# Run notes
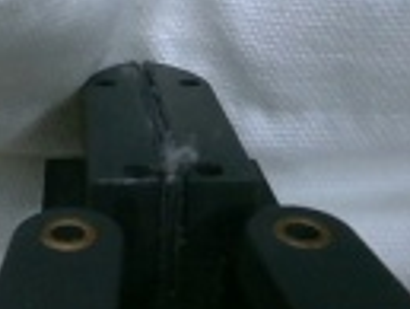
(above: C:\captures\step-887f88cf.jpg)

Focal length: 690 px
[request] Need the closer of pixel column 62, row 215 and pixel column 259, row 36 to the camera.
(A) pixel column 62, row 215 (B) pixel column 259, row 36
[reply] A
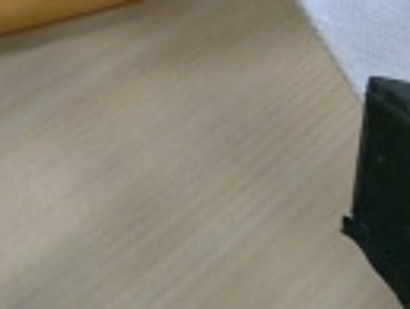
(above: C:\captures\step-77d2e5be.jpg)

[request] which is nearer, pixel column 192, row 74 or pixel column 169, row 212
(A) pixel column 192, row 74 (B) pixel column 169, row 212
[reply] B
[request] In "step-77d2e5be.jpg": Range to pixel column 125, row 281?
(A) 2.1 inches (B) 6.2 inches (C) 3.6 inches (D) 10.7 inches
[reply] B
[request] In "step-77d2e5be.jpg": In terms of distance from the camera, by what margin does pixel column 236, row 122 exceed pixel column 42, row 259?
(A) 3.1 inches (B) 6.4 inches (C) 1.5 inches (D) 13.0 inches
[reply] C
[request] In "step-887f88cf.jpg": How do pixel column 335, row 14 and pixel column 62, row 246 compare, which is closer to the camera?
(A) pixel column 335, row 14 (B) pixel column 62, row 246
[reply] B
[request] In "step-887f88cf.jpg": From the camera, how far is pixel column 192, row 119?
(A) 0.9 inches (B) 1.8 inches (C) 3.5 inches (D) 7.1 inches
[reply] C
